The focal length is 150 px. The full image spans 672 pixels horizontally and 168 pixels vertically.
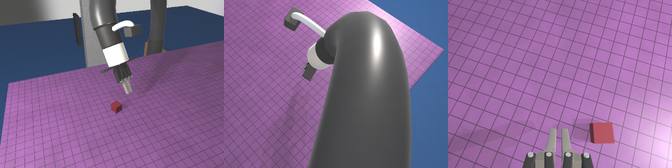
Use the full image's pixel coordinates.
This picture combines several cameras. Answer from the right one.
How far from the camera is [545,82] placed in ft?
0.764

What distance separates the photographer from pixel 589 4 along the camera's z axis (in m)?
0.275

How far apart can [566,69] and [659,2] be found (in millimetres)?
214

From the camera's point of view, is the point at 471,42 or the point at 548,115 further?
the point at 471,42

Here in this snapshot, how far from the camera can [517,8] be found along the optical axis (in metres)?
0.272

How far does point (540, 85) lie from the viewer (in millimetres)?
231

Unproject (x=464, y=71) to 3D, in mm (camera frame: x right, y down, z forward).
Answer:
(-146, -19, 238)

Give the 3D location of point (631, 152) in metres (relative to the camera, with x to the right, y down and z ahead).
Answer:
(0.095, 0.090, 0.205)

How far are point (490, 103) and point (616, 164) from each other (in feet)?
0.620

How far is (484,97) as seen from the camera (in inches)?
8.92

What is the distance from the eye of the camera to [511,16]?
0.267m

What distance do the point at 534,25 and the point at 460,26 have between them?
0.124 metres

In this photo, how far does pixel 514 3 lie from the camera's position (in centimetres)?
27.5

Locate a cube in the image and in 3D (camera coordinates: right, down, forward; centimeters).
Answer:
[601, 133], at (5.1, 6.0, 18.9)

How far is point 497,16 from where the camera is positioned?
267 millimetres

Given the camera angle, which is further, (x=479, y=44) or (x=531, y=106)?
(x=479, y=44)

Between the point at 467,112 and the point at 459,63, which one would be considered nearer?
the point at 467,112

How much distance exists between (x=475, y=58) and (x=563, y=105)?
0.511 feet
